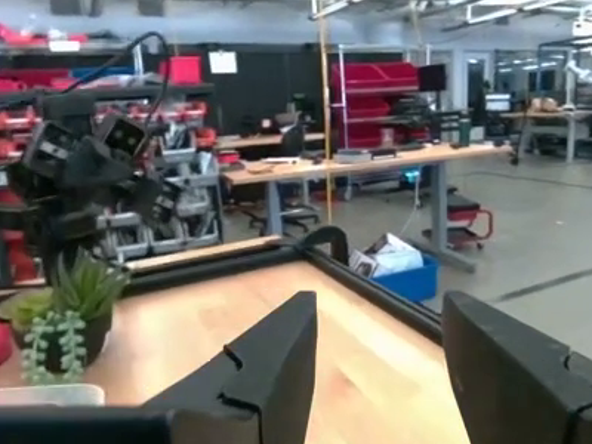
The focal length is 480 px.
Q1. Tell me how far into the scene the point at (410, 296) sits, measured from the camera.
[A] 4.41 m
[B] 12.52 m
[C] 2.62 m
[D] 7.43 m
A1. [C] 2.62 m

Q2. How far is the point at (379, 151) from where the picture was taken?
[A] 4.87 m
[B] 8.08 m
[C] 2.93 m
A2. [C] 2.93 m

Q3. What is the true 3D distance from the point at (379, 151) to the point at (499, 185)?
[A] 1.36 m
[B] 2.96 m
[C] 0.29 m
[D] 0.62 m
A3. [B] 2.96 m

Q4. How much more distant from the viewpoint is the point at (499, 185) than the point at (209, 184)?
[A] 5.85 m
[B] 2.94 m
[C] 1.47 m
A4. [B] 2.94 m

Q5. Range to the point at (378, 45)?
[A] 9.96 m
[B] 3.42 m
[C] 2.01 m
[D] 5.84 m
A5. [D] 5.84 m

Q6. Quick one: depth of the point at (487, 36)?
[A] 2.10 m
[B] 9.79 m
[C] 5.86 m
[D] 3.51 m
A6. [C] 5.86 m

Q7. Find the distance between the point at (410, 296) and the point at (209, 184).
[A] 0.34 m
[B] 2.36 m
[C] 0.65 m
[D] 1.23 m
A7. [D] 1.23 m

Q8. Distance between the point at (378, 45) and the point at (85, 17) please
[A] 3.27 m
[B] 5.28 m
A8. [A] 3.27 m

